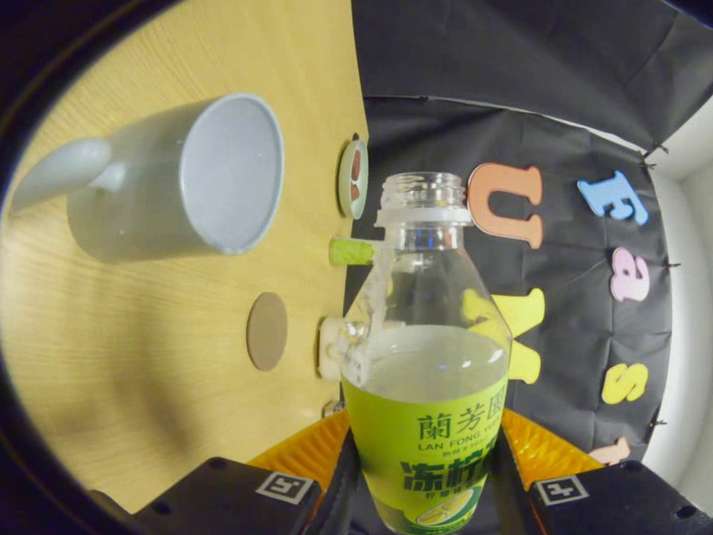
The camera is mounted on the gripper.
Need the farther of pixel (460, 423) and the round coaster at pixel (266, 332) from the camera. The round coaster at pixel (266, 332), by depth.
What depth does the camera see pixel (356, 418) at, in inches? The camera is 3.6 in from pixel (356, 418).
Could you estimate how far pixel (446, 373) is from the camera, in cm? Its depth is about 7.7 cm.
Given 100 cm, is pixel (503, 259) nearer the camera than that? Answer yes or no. Yes
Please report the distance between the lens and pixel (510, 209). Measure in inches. Close to 32.7 in.
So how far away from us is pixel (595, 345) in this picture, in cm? It's 72.1 cm away.
